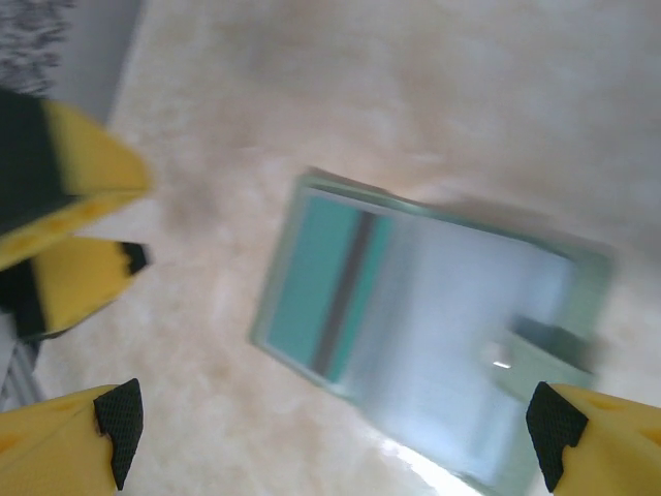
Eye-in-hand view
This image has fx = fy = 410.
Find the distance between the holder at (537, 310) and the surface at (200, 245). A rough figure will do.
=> 9 in.
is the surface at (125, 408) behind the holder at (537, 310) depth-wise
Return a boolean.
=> False
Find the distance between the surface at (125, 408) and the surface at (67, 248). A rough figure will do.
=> 7 in.
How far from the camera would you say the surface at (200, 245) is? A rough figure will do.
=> 12 in.
